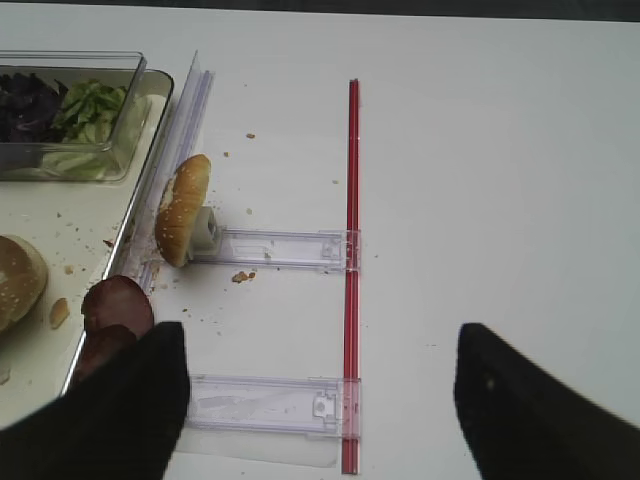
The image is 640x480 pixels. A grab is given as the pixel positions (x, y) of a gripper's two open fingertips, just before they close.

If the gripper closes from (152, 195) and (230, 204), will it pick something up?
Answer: Yes

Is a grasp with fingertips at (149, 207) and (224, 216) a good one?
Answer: Yes

